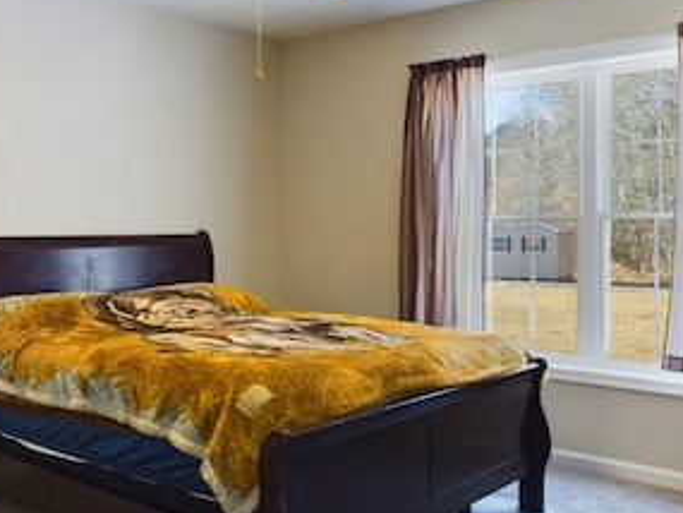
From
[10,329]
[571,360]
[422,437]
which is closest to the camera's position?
[422,437]

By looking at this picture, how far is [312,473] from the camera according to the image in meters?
2.38

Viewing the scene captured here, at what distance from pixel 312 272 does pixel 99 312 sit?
182 cm

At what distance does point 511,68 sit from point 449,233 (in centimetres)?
96

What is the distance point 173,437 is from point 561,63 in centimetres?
282

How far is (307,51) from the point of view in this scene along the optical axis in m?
5.23

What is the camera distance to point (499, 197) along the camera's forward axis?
4.44 meters

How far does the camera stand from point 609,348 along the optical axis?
13.4ft

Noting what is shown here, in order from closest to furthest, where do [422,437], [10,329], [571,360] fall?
[422,437]
[10,329]
[571,360]

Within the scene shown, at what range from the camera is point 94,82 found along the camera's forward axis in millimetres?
4318

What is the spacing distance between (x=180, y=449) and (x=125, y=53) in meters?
2.78

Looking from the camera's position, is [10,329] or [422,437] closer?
[422,437]

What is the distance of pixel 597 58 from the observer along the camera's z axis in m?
3.99

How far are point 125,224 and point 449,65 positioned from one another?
6.63ft

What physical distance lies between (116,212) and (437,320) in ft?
6.17

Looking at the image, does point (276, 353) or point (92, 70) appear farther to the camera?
point (92, 70)

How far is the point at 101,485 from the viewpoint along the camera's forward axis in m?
2.83

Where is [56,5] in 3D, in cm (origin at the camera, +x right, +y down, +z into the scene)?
(-149, -131, 413)

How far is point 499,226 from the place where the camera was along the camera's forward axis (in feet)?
14.6

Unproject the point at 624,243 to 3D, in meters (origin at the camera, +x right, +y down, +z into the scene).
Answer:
(1.43, -0.07, 4.02)

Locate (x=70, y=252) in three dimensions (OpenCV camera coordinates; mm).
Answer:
(-1395, -21, 4118)

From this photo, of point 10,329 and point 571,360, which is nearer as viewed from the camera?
point 10,329

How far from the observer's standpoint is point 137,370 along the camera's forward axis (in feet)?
8.83
